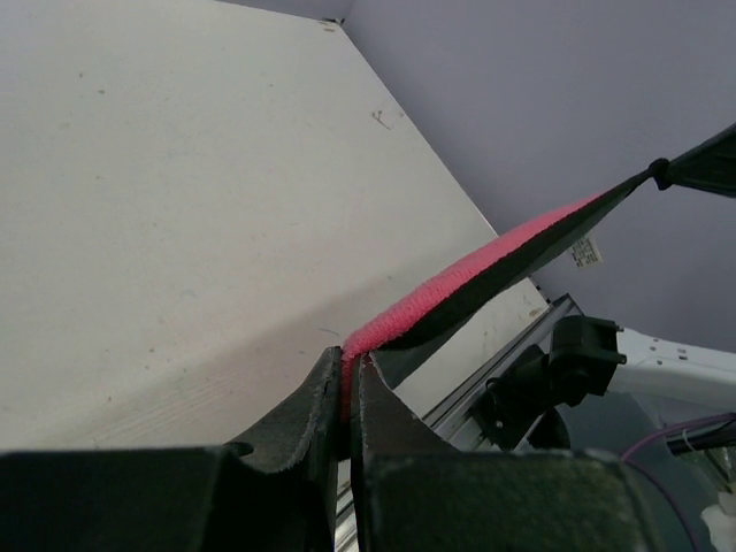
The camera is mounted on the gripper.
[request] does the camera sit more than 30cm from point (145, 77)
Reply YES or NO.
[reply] YES
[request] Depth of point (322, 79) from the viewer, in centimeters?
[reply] about 75.7cm
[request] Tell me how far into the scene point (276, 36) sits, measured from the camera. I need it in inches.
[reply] about 29.5in
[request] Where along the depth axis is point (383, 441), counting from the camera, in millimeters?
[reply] about 76mm
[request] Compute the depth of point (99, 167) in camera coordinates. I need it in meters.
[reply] about 0.441m
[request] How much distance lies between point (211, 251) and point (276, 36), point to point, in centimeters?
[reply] about 47.8cm
